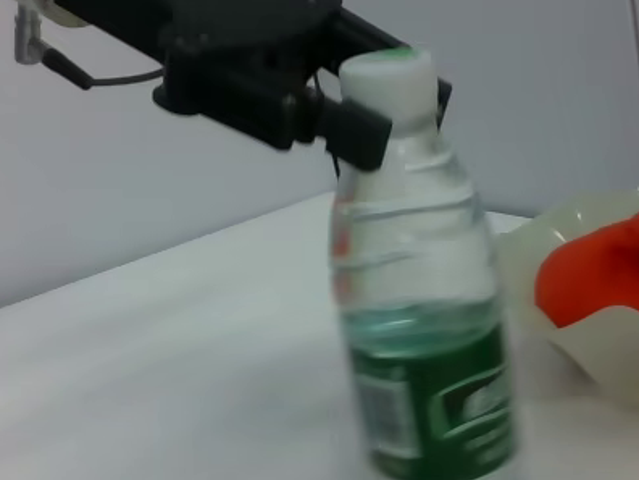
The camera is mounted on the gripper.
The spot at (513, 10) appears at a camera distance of 679 millimetres.
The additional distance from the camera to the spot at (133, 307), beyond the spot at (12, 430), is 179 millimetres.
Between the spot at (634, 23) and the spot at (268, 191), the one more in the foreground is the spot at (634, 23).
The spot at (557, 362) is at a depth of 493 millimetres.
